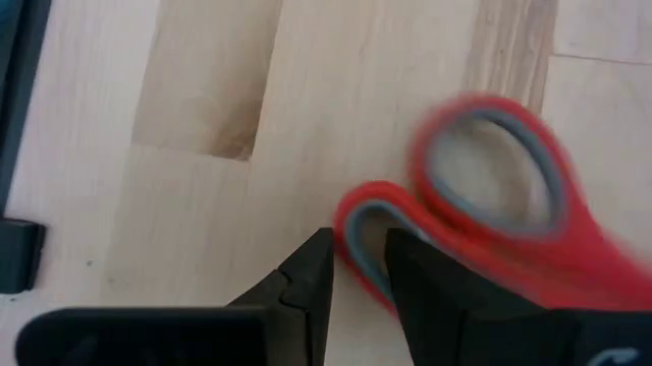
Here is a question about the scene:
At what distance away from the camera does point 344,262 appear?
0.353ft

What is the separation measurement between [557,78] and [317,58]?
80 mm

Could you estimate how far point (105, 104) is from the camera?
123 mm

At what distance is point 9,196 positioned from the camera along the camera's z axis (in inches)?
4.97

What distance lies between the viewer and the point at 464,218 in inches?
3.91

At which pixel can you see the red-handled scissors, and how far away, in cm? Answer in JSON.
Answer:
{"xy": [489, 218], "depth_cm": 10.0}

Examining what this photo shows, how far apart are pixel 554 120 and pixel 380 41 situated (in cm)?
6.3

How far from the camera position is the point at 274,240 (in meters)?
0.115

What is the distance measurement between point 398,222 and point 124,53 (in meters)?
0.118

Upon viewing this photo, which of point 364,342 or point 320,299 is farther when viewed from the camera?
point 364,342

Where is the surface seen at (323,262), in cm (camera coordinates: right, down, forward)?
(-0.1, 1.9, 7.7)

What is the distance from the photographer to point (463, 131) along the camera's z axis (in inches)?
4.13

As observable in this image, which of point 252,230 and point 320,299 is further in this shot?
point 252,230

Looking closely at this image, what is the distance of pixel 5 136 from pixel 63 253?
0.052 m

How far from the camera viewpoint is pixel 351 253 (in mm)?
102

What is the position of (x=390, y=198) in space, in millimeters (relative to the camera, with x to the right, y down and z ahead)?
(19, 5, 101)

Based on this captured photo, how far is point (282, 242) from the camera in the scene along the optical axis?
0.376ft

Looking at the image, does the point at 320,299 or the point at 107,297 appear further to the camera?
the point at 107,297
